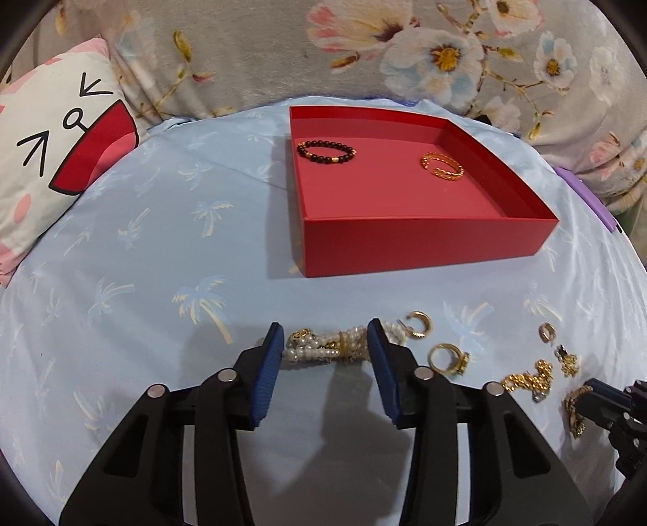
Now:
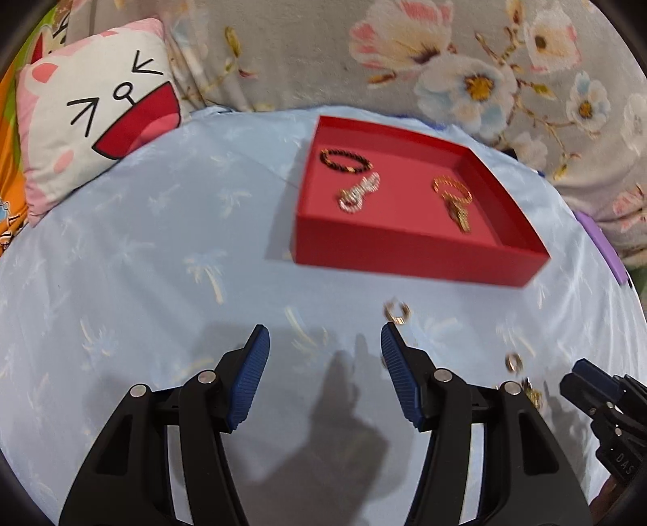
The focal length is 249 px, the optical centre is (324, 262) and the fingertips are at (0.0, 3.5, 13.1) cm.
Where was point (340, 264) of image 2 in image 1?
[356, 267]
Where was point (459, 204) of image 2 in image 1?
[454, 180]
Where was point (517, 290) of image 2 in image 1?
[530, 258]
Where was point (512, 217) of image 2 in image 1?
[511, 184]
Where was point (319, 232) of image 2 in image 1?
[331, 235]
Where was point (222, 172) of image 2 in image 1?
[195, 186]
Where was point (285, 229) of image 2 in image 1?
[283, 238]
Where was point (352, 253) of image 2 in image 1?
[369, 253]
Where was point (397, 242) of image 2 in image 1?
[409, 232]
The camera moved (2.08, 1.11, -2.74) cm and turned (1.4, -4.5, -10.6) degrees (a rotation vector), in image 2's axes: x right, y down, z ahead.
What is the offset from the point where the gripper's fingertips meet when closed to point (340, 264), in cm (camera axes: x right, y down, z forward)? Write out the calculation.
In image 1: (356, 267)
Lens distortion: small
With the camera's turn undone = (356, 267) rotated by (-1.4, 4.5, 10.6) degrees = (374, 281)
Disparity in x = 374 − 340 = 34 px
Pixels from centre = 374 − 324 = 50 px
Depth = (focal length × move right − pixels from centre × move ahead) ÷ disparity = (249 × 2.08 − 50 × (-2.74)) ÷ 34 = (517.92 − (-137)) ÷ 34 = 654.92 ÷ 34 = 19.3 cm
Right of the camera = (x − centre x) × depth ÷ focal length = (340 − 324) × 19.3 ÷ 249 = 1.2 cm
Down from the camera = (y − centre y) × depth ÷ focal length = (264 − 262) × 19.3 ÷ 249 = 0.2 cm
Offset = (right, down, depth) − fingertips = (1.2, 0.2, 19.3) − (0.0, 3.5, 13.1) = (1.2, -3.3, 6.2) cm
Would closing now pinch that exact spot? no
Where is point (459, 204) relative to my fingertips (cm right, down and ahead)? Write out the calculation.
In image 1: (454, 180)
Lens distortion: too large to triangulate
Depth by eye ≈ 26.4 cm
Right of the camera ≈ 16.5 cm
Down from the camera ≈ -7.0 cm
Offset = (right, down, depth) − fingertips = (16.5, -7.0, 26.4) − (0.0, 3.5, 13.1) = (16.5, -10.5, 13.3) cm
Would closing now pinch that exact spot? no
